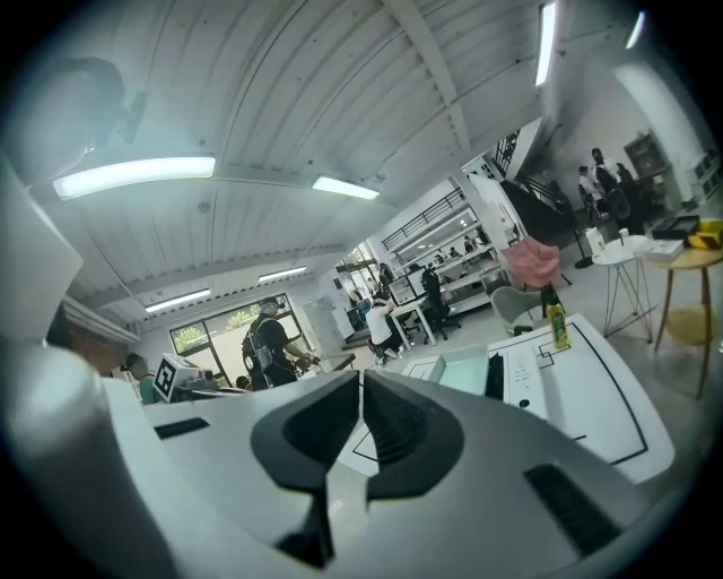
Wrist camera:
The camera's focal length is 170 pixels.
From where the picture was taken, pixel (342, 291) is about 5192 mm away.
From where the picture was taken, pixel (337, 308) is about 4989 mm away.
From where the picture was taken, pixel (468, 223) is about 7587 mm away.
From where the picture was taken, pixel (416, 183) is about 3192 mm away.
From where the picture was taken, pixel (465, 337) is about 2150 mm away.
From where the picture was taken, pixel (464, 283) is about 2769 mm away.
